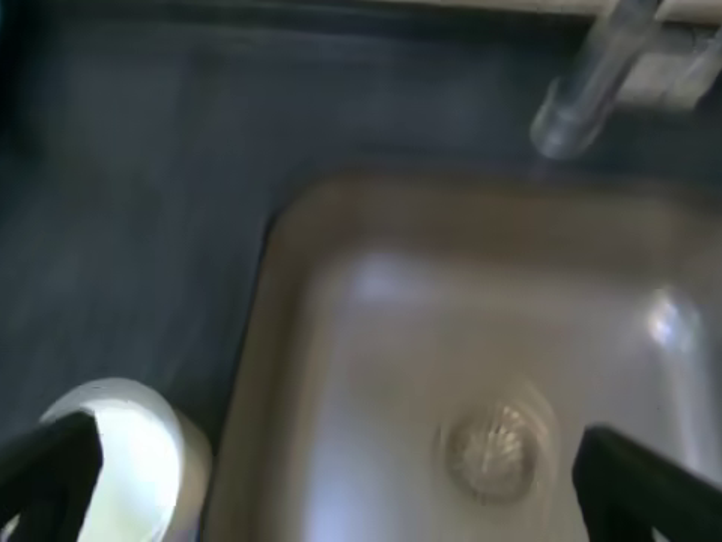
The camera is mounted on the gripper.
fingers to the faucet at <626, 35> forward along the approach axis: 28 cm
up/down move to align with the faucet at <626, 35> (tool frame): Up 6 cm
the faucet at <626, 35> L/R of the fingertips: Right
